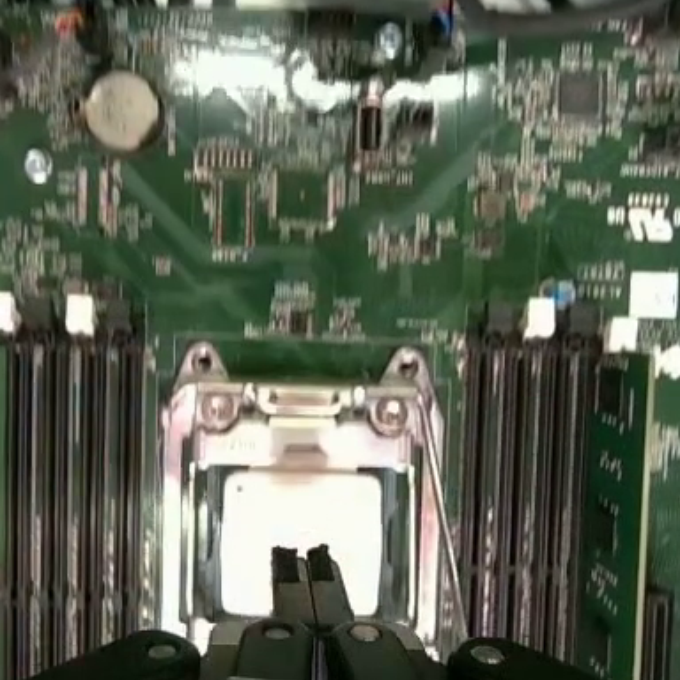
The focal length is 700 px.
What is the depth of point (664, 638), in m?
0.188
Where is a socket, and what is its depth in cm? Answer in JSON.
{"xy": [190, 487], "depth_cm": 19.4}
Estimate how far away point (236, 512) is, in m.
0.189
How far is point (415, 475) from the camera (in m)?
0.192
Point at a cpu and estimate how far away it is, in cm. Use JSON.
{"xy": [270, 512], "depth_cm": 18.9}
